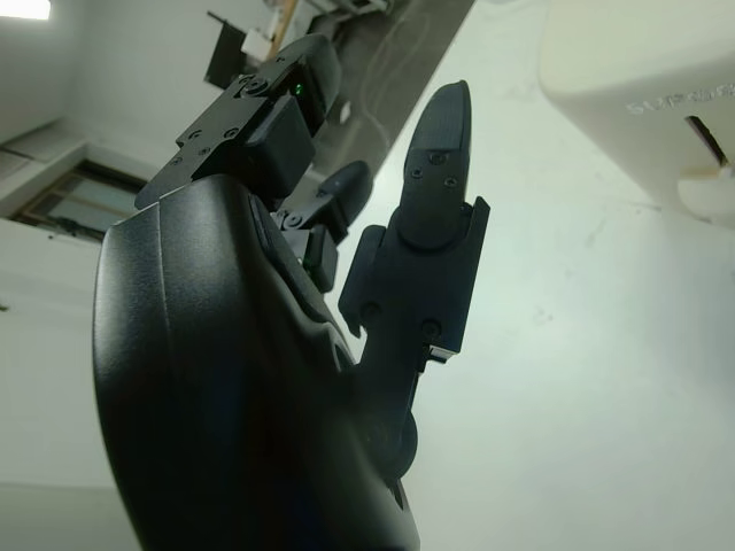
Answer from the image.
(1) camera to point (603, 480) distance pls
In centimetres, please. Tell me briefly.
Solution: The camera sees point (603, 480) at a depth of 20.9 centimetres.
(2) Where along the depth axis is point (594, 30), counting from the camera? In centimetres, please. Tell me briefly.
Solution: From where the picture was taken, point (594, 30) is about 13.2 centimetres away.
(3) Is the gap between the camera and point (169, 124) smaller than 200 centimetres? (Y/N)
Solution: N
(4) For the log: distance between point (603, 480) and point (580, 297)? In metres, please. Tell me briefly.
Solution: A straight line from point (603, 480) to point (580, 297) would be 0.118 metres long.
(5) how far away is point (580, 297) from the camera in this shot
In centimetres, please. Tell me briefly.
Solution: Point (580, 297) lies at roughly 25.1 centimetres from the camera.
